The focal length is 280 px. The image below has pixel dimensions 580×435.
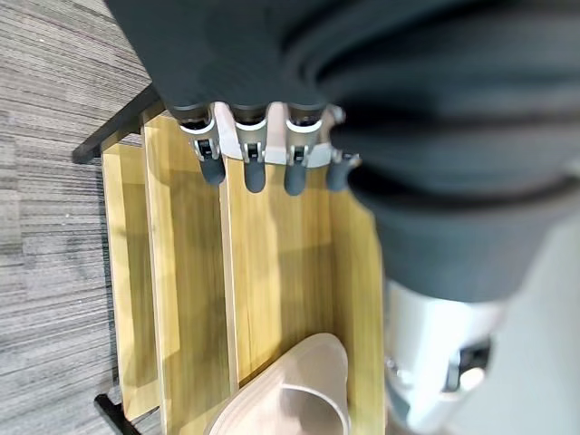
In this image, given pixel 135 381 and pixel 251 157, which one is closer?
pixel 251 157

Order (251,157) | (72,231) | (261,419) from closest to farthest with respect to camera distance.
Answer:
1. (251,157)
2. (261,419)
3. (72,231)

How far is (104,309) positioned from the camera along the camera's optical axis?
22.79 inches

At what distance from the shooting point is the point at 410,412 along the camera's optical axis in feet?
0.328

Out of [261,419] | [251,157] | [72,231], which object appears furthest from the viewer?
[72,231]

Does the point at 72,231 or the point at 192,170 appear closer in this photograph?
the point at 192,170

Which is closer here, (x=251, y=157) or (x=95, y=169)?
(x=251, y=157)

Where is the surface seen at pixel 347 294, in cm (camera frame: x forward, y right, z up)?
(41.9, 7.2, -8.8)

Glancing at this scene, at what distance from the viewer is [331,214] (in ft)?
1.412

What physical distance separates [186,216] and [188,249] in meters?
0.050

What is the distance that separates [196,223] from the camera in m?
0.428

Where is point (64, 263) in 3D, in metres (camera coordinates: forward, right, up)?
(0.527, -0.435, -0.052)

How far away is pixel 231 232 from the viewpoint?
296mm

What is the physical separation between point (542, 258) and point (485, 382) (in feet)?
0.538

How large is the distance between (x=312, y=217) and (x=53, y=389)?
0.573m

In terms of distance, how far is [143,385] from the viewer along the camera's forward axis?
544 mm

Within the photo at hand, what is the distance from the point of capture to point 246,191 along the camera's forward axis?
0.310 m

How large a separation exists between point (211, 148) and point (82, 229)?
55.0cm

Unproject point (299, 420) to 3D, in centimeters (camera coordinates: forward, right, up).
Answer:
(33.6, 0.1, -21.8)

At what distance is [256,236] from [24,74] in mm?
522

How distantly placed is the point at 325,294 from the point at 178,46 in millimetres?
400

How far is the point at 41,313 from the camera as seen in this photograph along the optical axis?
50.2cm

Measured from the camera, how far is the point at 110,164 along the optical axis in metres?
0.499
